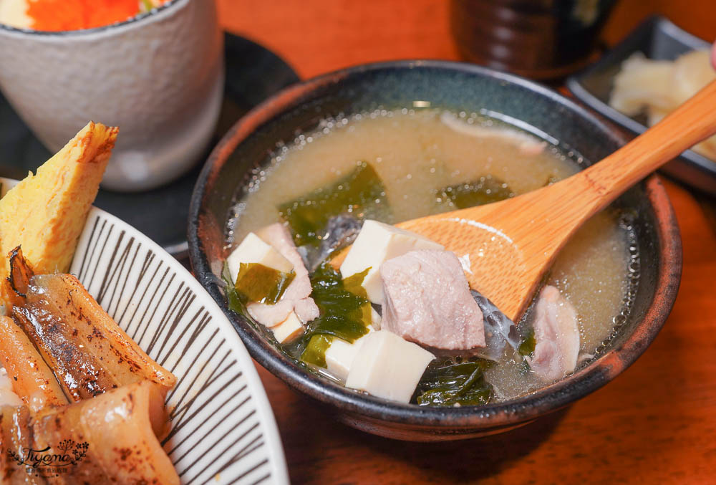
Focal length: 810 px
the pork slice located at column 430, row 301 distance to camera - 19.5 cm
the pork slice located at column 430, row 301 width - 2.2 cm
gripper opening for the tofu cube located at column 380, row 252 - 2.1 cm
direct distance the tofu cube located at column 380, row 252–the seared seafood slice located at column 83, row 339 - 7.2 cm
